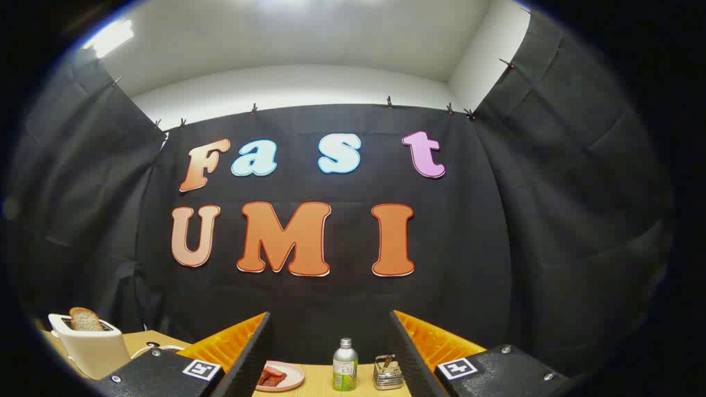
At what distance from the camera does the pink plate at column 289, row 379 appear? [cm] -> 41.8 centimetres
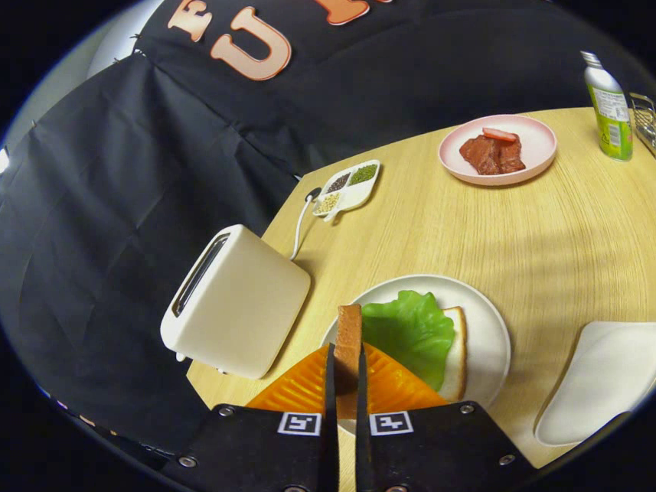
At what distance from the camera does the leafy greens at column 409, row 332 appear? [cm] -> 21.6 centimetres
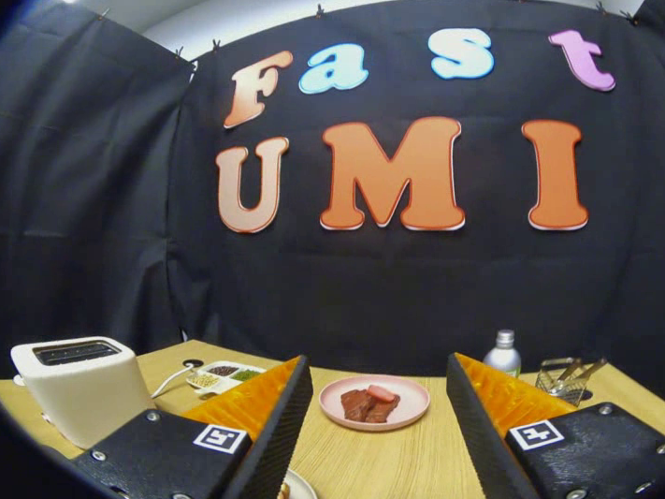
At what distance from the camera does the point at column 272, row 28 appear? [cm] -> 100.5 centimetres
